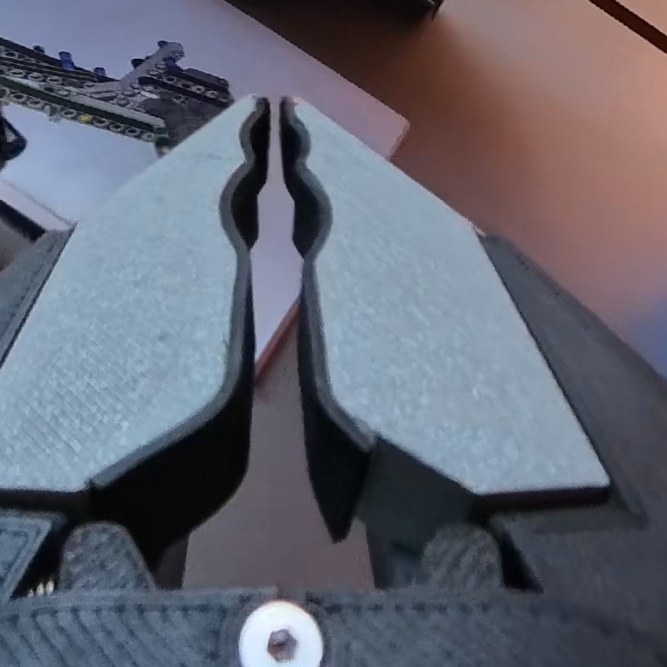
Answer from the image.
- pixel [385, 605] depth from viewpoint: 5.9 centimeters.
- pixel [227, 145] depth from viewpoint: 11.0 centimeters.
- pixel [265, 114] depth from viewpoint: 12.1 centimeters.
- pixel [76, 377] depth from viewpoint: 7.6 centimeters.
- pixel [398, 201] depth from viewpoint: 10.2 centimeters.
